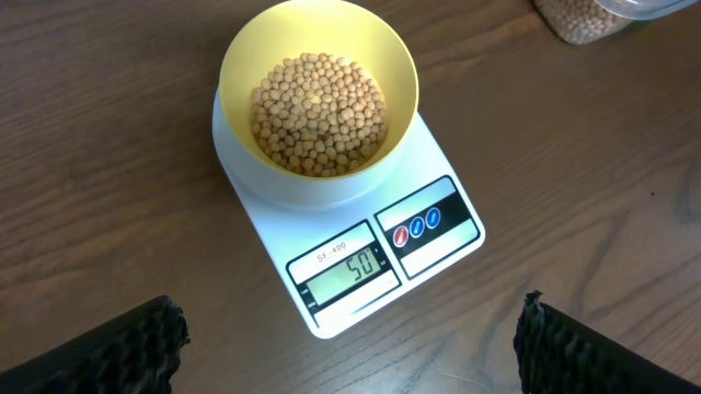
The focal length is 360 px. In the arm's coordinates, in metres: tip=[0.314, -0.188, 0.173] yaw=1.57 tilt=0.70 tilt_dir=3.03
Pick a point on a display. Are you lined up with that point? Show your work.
Display: pixel (356, 268)
Spot straight below the gripper: (329, 299)
Error right in the image ≈ 0.019 m
Error up in the image ≈ 0.022 m
Image right, in the arm's axes = (cos(yaw), sin(yaw)) = (cos(1.57), sin(1.57)) = (0.001, 1.000)
Image up, in the arm's axes = (-sin(yaw), cos(yaw)) = (-1.000, 0.001)
Move = error right × image right + error up × image up = 0.019 × (0.001, 1.000) + 0.022 × (-1.000, 0.001) = (-0.022, 0.019) m
Target = tip + move = (0.314, -0.188) + (-0.022, 0.019) = (0.292, -0.169) m
Length of the move = √((-0.022)² + 0.019²) = 0.029 m
Lined up (within 0.02 m)? 0.029 ≥ 0.02, so no
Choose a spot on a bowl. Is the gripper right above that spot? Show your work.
Bowl: pixel (330, 26)
Spot straight below the gripper: (329, 299)
Error right in the image ≈ -0.005 m
Error up in the image ≈ 0.177 m
Image right, in the arm's axes = (cos(yaw), sin(yaw)) = (cos(1.57), sin(1.57)) = (0.001, 1.000)
Image up, in the arm's axes = (-sin(yaw), cos(yaw)) = (-1.000, 0.001)
Move = error right × image right + error up × image up = -0.005 × (0.001, 1.000) + 0.177 × (-1.000, 0.001) = (-0.177, -0.005) m
Target = tip + move = (0.314, -0.188) + (-0.177, -0.005) = (0.137, -0.193) m
Length of the move = √((-0.177)² + (-0.005)²) = 0.177 m
Lined up (within 0.02 m)? 0.177 ≥ 0.02, so no
